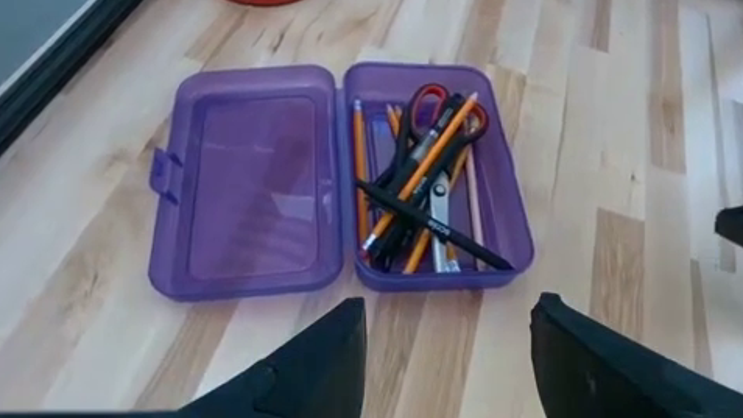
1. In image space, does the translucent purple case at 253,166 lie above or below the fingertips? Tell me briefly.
In the picture, the translucent purple case at 253,166 is above the fingertips.
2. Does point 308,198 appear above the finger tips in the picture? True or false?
True.
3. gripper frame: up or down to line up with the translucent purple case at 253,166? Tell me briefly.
You'd move down.
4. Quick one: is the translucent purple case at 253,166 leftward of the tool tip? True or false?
True
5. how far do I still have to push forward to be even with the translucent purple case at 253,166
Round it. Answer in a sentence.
Moving straight along its axis, the tool tip reaches the level of the translucent purple case at 253,166 after 0.33m.
